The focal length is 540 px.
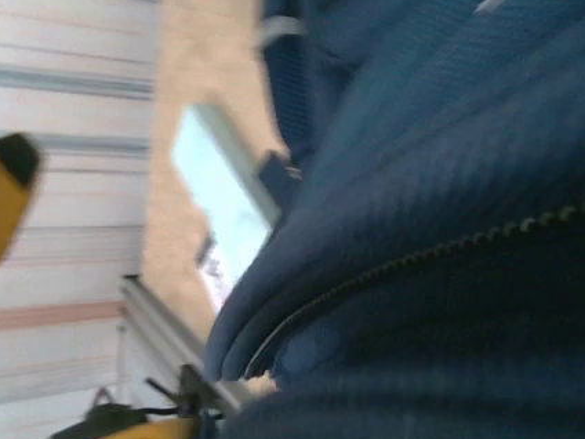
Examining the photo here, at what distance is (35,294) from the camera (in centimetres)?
66.9

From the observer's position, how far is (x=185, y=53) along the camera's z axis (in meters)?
0.553

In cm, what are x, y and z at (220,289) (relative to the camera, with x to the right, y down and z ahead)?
(-6.8, 6.5, 49.7)

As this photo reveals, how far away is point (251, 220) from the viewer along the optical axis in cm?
41.9

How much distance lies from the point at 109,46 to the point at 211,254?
0.308 meters

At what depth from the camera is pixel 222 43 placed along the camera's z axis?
1.603ft

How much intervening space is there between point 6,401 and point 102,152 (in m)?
0.366

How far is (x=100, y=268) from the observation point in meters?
0.707

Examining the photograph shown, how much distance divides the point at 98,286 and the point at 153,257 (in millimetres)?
126

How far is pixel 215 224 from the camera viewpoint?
459 mm

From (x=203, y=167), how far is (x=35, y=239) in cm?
31.1

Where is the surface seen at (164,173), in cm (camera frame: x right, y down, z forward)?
(-14.6, -5.3, 60.9)

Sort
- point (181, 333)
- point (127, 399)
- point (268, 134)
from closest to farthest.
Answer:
point (268, 134)
point (181, 333)
point (127, 399)

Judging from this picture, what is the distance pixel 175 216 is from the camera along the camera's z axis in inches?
23.04

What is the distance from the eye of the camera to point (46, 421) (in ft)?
2.399

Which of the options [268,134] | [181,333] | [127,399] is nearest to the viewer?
[268,134]

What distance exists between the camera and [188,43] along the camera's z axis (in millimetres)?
550

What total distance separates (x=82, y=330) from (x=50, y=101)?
1.022 ft

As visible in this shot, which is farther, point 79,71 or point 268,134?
point 79,71

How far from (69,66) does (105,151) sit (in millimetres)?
108

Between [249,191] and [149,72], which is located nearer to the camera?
[249,191]

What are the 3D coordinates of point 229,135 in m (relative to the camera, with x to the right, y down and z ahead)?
(-0.056, -0.073, 0.475)

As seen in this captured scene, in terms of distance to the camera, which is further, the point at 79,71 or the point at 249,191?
the point at 79,71
